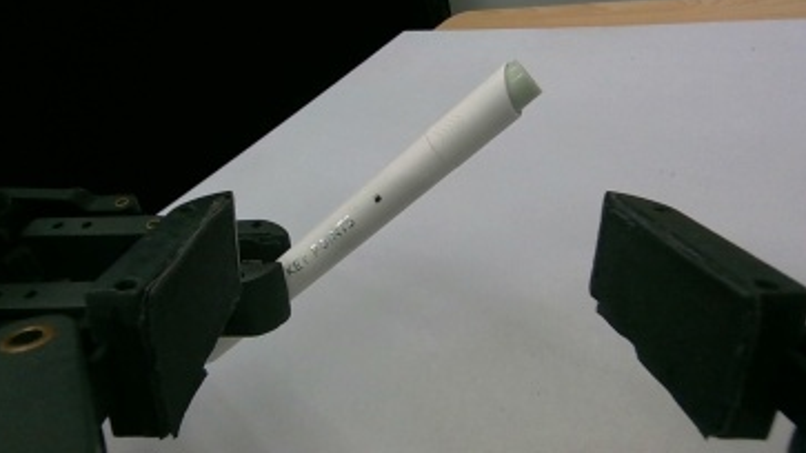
- the pen seen at (x=403, y=169), width
Measure in inches. Leave out the unit.
= 0.4
- Guess the length of the pen seen at (x=403, y=169). Measure in inches. Leave out the unit.
= 3.5
- Range to the pen seen at (x=403, y=169) in inches? Leave out the unit.
= 4.9
